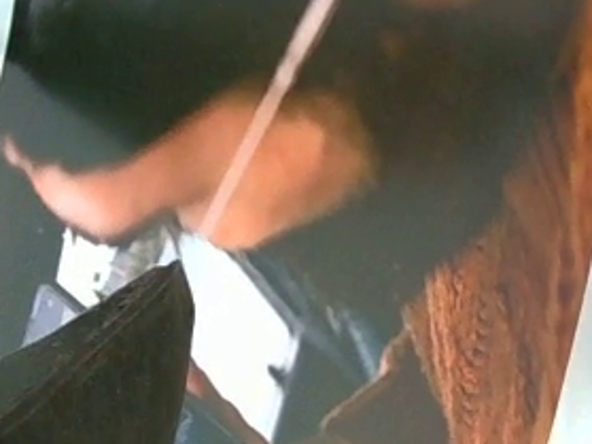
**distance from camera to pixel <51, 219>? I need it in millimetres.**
Its depth is about 334 mm.

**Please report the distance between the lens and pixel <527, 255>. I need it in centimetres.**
Depth: 19.1 cm.

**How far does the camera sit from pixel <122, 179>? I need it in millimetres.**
I'd estimate 303 mm.

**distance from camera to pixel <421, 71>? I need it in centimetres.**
About 21.2 cm from the camera.

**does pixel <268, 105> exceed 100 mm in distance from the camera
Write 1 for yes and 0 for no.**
1

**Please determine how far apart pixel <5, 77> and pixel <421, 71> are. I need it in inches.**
I get 7.8 in.

